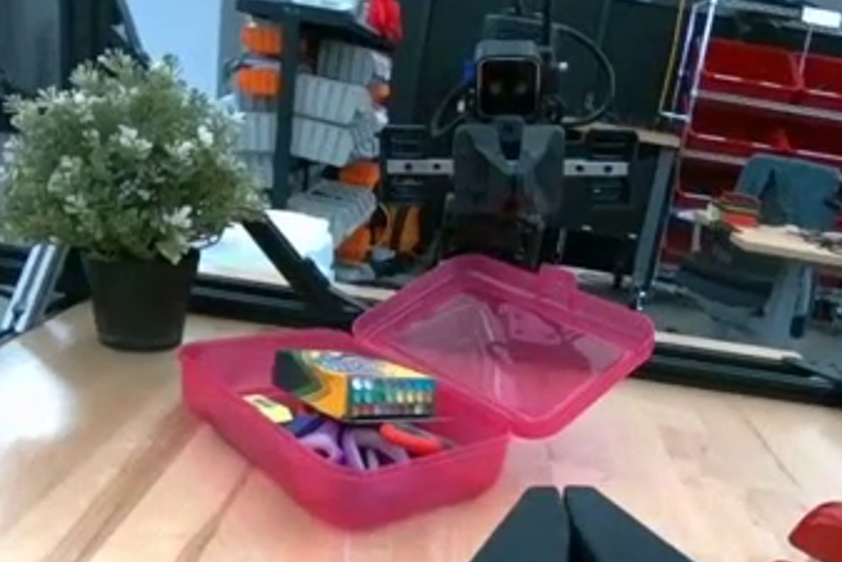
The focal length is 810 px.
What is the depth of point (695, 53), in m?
3.935
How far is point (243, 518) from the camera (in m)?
0.437
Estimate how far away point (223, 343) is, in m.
0.574
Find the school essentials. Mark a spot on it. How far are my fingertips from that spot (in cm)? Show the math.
Where the fingertips would meet: at (555, 513), depth: about 10.9 cm
School essentials: at (351, 413), depth: about 49.7 cm
Forward = object depth - fingertip depth = 49.7 - 10.9 = 38.8 cm
Right of the fingertips: about -8.7 cm
Down from the fingertips: about 0.4 cm
Straight-line distance = sqrt(forward^2 + right^2 + down^2) = sqrt(38.8^2 + (-8.7)^2 + 0.4^2) = 39.8 cm
